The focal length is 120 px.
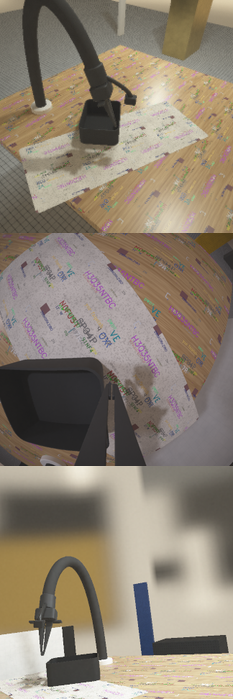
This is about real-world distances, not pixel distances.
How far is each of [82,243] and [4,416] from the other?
50.8cm

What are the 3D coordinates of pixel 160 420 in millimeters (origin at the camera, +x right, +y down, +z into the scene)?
(108, 173, 231)

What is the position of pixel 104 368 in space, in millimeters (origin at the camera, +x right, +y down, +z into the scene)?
(-22, 34, 205)

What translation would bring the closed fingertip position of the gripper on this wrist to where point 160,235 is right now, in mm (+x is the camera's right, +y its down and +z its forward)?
(129, -357, 96)

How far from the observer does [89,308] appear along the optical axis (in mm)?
194

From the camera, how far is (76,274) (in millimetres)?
184

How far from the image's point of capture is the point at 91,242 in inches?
7.06

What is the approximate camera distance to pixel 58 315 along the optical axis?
0.616 feet

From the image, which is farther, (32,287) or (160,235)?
(160,235)

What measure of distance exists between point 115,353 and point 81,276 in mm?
164

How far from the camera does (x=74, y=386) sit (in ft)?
0.65

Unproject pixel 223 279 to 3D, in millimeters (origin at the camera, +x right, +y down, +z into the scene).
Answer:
(389, -255, 233)

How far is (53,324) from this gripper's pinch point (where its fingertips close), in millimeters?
163

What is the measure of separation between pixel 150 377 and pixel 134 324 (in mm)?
108

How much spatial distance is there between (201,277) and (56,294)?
1.218 feet

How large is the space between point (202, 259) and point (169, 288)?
0.23 meters

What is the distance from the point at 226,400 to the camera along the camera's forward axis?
266 millimetres

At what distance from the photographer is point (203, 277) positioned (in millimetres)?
220

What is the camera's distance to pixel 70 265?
180 millimetres

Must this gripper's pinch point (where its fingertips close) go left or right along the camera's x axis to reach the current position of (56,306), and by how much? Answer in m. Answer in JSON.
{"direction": "left", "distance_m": 0.107}

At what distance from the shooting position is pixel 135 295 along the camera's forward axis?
0.20 meters

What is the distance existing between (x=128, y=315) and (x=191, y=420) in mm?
342
